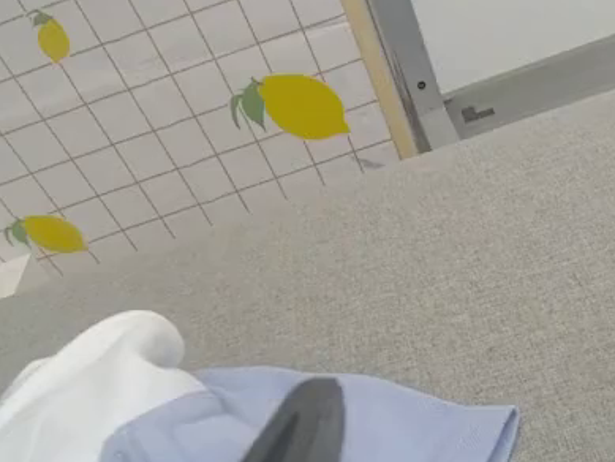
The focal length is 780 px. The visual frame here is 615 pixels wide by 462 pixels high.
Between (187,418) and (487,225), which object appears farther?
(487,225)

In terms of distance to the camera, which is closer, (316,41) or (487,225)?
(487,225)

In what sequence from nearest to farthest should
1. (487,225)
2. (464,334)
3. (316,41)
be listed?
1. (464,334)
2. (487,225)
3. (316,41)

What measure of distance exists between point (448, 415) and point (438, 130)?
32.92 inches

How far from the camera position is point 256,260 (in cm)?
38.2

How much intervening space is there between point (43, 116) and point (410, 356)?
72.4cm

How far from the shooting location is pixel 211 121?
0.917m

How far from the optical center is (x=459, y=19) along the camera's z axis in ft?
3.372

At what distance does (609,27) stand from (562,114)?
715mm

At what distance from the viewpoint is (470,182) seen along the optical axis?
36.7 cm

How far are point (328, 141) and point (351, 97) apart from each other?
6.0 centimetres

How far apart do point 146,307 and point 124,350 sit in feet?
0.563

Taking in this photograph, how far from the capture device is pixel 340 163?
93.8 centimetres

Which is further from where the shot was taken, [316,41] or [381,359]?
[316,41]

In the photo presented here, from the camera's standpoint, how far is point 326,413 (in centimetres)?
9.7

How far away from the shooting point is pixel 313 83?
2.920 feet

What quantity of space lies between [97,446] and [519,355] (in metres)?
0.145

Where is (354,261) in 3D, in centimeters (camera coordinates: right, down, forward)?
(2.2, 1.4, 34.7)

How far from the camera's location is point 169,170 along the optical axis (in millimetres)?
951

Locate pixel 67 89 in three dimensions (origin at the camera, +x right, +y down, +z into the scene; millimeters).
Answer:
(-241, -143, 901)

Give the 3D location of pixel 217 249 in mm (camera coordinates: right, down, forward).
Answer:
(-42, 10, 408)

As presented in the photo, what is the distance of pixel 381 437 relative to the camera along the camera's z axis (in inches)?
9.48

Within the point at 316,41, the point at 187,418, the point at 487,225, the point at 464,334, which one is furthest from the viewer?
the point at 316,41
